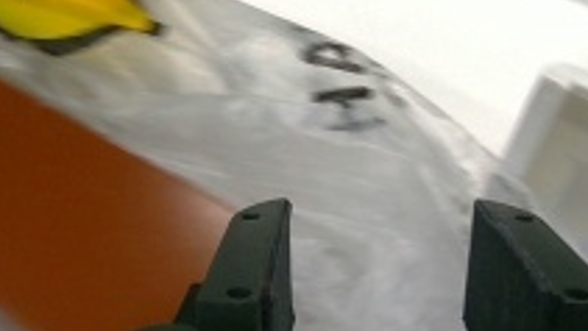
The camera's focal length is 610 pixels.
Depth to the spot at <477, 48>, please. Its depth is about 25.8 centimeters.
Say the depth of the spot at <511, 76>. 24.6 centimeters or so.
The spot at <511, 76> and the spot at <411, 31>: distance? Approximately 4.8 centimeters.
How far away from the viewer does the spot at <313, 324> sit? Roughly 17.1 centimeters.
